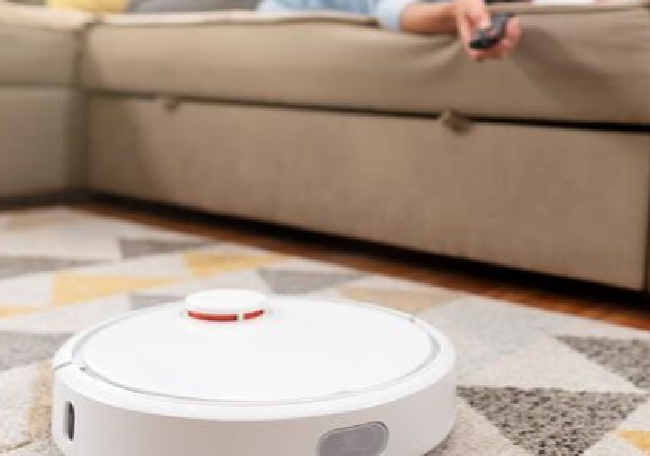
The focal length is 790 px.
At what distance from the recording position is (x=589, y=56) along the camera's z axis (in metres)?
1.00

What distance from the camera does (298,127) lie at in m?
1.42

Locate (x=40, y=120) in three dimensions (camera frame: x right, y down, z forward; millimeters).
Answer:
(-623, -241, 1819)

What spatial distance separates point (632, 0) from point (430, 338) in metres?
0.57

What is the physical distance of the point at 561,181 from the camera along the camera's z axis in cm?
108

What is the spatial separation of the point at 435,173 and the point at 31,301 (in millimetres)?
588

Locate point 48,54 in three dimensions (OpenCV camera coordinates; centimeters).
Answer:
(-61, -39, 181)

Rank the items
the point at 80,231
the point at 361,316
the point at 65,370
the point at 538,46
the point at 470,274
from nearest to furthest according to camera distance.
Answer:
the point at 65,370, the point at 361,316, the point at 538,46, the point at 470,274, the point at 80,231

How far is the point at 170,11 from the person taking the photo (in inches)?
75.7

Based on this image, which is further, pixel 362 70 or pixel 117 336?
pixel 362 70

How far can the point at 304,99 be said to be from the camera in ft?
4.57

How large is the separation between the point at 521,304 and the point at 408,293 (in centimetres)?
16

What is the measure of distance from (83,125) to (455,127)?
105 cm

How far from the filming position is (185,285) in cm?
115

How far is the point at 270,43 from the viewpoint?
142cm

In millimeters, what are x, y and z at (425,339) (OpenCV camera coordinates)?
(84, 91, 659)

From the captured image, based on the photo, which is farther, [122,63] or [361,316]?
[122,63]

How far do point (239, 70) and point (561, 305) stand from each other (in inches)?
29.6

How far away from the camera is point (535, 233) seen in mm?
1110

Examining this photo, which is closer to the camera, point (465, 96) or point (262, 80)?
point (465, 96)

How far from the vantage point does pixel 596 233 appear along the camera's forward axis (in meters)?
1.05

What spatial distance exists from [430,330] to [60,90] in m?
1.41

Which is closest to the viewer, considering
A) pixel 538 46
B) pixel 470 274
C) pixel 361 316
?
pixel 361 316
